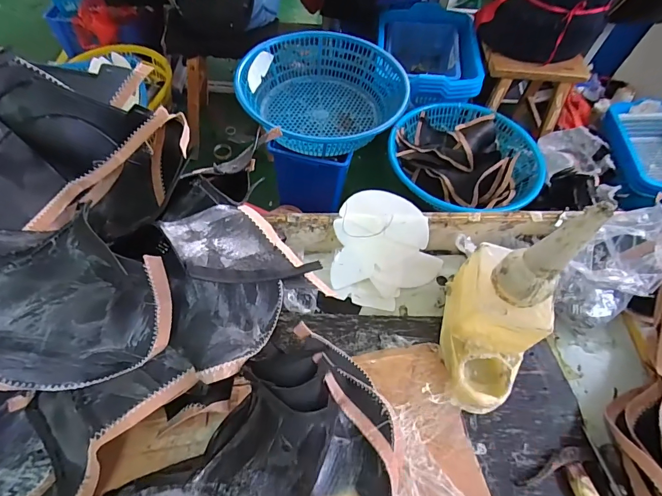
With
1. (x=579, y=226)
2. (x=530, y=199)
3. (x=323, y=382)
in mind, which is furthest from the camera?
(x=530, y=199)

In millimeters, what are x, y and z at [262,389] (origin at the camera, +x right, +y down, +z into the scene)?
(-78, 159, 437)

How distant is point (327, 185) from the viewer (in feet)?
4.249

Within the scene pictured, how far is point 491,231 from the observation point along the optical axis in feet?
2.187

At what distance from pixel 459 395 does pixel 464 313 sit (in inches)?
4.28

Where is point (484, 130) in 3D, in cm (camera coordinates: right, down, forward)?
(52.9, -40.9, 137.1)

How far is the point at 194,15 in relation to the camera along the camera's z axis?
4.135ft

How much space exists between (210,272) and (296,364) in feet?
0.494

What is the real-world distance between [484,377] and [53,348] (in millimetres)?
530

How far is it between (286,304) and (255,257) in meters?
0.186

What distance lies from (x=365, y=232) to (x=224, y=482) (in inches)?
15.11

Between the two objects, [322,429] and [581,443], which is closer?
[322,429]

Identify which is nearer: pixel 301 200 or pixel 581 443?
pixel 581 443

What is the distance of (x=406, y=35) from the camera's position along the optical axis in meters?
1.626

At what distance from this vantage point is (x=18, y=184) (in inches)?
16.40

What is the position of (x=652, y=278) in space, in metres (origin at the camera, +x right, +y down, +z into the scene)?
(0.380, 0.036, 0.475)

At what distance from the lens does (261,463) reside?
0.435m

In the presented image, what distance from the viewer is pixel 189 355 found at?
469 mm

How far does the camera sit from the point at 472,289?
525 mm

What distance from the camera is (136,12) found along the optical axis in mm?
1637

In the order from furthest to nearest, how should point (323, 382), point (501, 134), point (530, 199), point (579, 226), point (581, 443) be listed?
point (501, 134), point (530, 199), point (581, 443), point (323, 382), point (579, 226)

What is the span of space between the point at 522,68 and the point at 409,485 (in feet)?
4.815

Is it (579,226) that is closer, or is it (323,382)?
(579,226)
